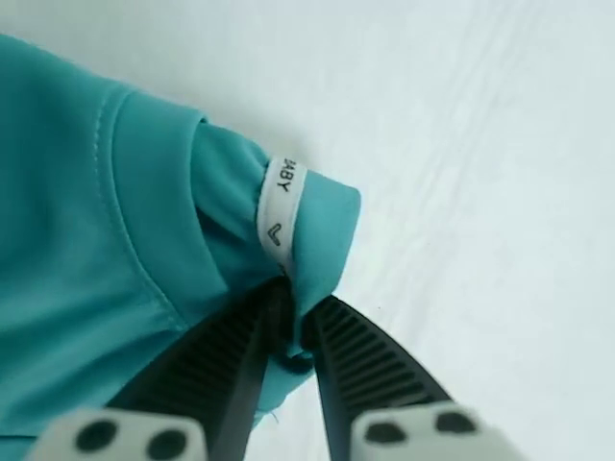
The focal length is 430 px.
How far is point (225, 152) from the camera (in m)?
0.123
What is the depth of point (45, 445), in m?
0.068
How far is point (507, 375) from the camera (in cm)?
17.2
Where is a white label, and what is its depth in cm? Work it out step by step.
Pixel: (280, 212)
Opposite edges: (272, 256), (287, 158)
Size in pixels = sqrt((287 - 272)^2 + (256 - 158)^2) = 99 px
True size ≈ 2.9 cm
Depth = focal length * true size / size in pixels = 430 * 2.9 / 99 = 12.6 cm
